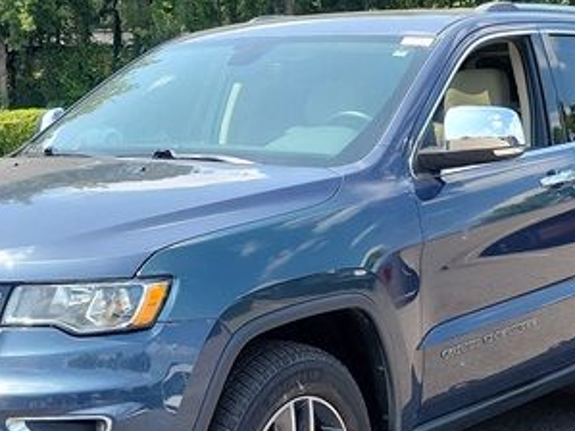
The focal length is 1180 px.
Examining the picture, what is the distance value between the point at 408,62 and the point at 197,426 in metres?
1.78

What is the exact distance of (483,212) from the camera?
4.33 meters

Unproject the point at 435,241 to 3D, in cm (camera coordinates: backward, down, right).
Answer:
(-407, 9, 50)

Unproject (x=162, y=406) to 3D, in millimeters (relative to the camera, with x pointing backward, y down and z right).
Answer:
(-3121, 511, -334)

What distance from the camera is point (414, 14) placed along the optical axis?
4883 mm

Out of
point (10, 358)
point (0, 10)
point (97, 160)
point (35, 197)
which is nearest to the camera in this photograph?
point (10, 358)

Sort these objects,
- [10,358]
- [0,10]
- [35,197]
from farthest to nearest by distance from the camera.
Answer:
[0,10] → [35,197] → [10,358]

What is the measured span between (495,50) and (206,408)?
222 cm

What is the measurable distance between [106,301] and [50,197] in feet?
2.12

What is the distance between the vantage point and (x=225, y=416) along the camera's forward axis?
3.33 m

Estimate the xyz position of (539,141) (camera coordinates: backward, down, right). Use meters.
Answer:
(-4.88, -0.30, 1.02)

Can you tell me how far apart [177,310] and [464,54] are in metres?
1.83

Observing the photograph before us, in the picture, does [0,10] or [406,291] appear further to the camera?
[0,10]

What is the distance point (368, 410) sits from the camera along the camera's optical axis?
399 centimetres

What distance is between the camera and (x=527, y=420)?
5.80 m

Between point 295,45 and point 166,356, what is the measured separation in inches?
77.8

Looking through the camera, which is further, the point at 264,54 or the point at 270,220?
the point at 264,54

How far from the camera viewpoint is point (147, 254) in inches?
127

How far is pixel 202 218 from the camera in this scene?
11.2ft

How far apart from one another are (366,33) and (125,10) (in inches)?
1726

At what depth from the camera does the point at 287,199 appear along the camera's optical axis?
12.0ft

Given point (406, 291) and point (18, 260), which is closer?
point (18, 260)

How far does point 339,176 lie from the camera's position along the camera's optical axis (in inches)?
152
